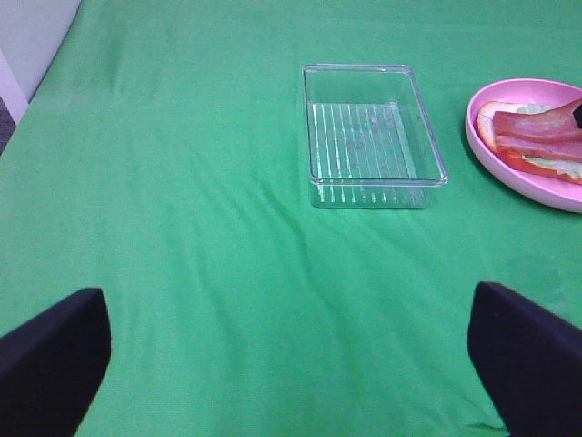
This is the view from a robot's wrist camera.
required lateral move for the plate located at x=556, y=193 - Right
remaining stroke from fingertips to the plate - 32.2 centimetres
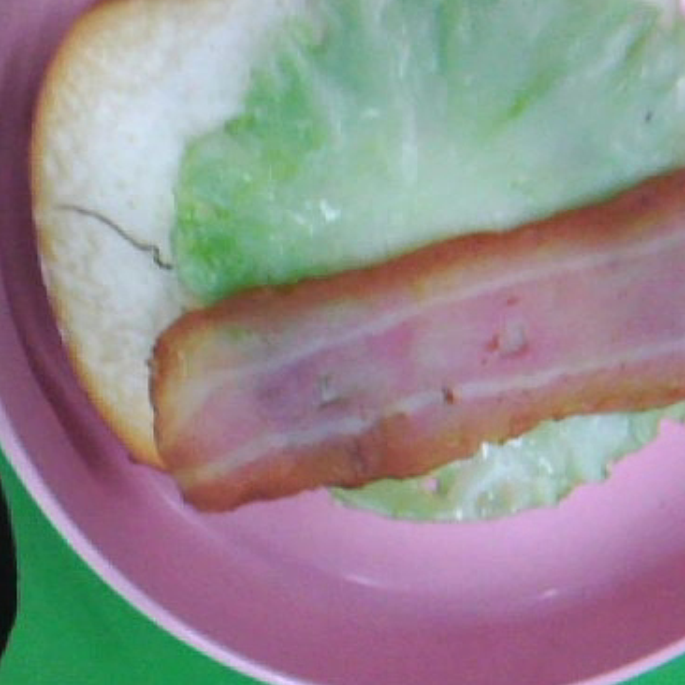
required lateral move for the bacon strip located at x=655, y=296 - Right
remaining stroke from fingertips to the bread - 7.7 centimetres
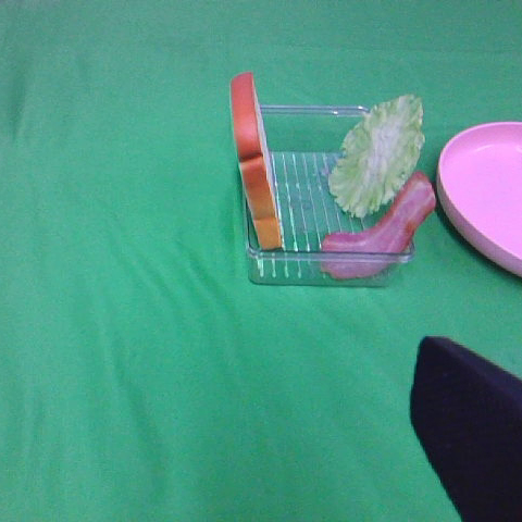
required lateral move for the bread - Right
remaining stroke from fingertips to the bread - 31.2 centimetres
